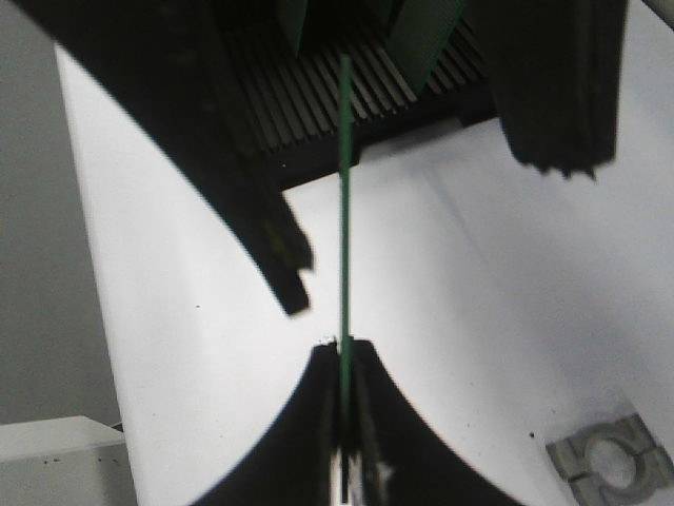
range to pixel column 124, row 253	14.0 in
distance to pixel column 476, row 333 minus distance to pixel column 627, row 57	-4.0 in
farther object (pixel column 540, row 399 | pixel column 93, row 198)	pixel column 93, row 198
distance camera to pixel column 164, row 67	2.7 in
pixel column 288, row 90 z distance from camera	14.8 in
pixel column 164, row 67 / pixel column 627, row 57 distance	17.7 in
